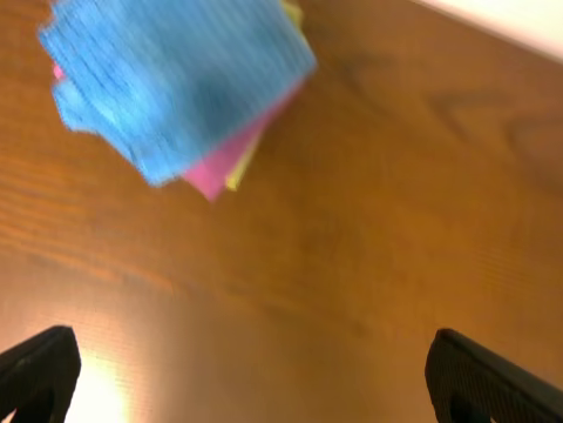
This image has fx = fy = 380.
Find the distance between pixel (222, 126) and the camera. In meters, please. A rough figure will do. 0.27 m.
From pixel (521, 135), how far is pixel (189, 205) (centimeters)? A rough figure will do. 37 cm.
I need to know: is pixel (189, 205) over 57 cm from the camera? No.
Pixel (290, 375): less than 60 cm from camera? Yes.
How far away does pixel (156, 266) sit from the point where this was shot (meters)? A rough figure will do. 0.33 m.
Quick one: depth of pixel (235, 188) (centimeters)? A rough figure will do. 35 cm.
